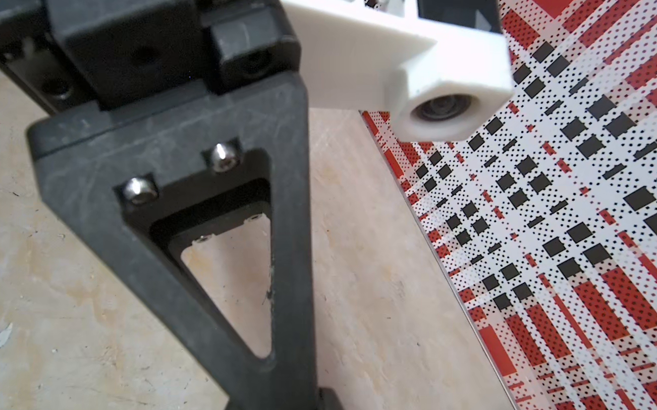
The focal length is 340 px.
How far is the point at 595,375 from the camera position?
474 mm

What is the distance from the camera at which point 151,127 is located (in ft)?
0.247

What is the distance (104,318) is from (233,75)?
251mm

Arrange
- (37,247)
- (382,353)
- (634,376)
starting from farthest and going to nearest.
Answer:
(634,376) > (382,353) > (37,247)

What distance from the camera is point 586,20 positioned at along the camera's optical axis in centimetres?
51.4

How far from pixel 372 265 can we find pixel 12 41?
1.490 feet

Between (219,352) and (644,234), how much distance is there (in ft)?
1.774

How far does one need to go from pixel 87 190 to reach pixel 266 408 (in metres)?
0.064

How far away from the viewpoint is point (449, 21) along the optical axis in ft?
0.393

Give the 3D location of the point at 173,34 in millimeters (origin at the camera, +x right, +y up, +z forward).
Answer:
(-33, 34, 69)

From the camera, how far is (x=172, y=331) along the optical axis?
0.243ft

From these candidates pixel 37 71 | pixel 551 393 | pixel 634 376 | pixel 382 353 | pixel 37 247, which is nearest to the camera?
pixel 37 71

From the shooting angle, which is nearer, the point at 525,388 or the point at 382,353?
the point at 382,353

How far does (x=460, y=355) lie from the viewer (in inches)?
18.76

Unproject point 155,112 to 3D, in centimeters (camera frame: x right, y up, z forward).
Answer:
(-4.1, 2.1, 7.7)

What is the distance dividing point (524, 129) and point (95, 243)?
1.987 ft

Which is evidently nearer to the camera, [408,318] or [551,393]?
[408,318]

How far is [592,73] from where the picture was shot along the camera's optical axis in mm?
503

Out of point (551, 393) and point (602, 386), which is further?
point (551, 393)

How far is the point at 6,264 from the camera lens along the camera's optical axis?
0.221 meters

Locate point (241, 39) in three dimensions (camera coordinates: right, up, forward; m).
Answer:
(-0.020, 0.034, 0.075)

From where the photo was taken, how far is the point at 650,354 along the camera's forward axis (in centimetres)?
43.9
